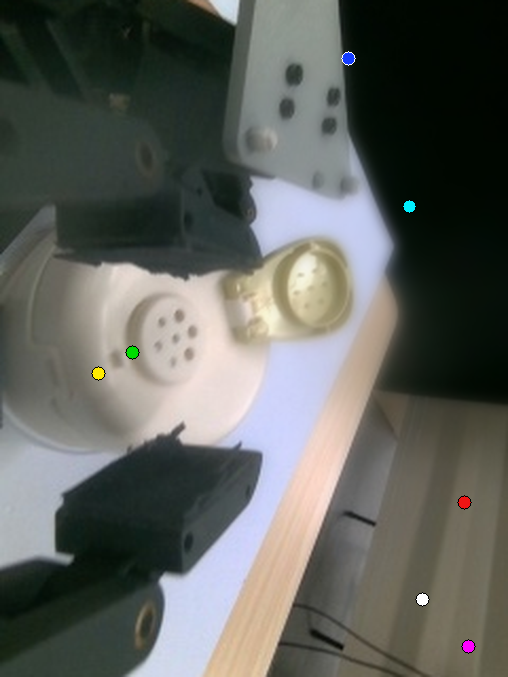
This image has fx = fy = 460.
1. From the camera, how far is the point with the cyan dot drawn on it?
Approx. 0.855 m
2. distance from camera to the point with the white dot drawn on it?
Approx. 1.233 m
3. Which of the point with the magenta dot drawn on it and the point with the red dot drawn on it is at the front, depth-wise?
The point with the magenta dot drawn on it
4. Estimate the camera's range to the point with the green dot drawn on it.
Approx. 0.118 m
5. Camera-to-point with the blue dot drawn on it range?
Approx. 0.680 m
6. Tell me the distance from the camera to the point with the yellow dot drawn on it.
Approx. 0.114 m
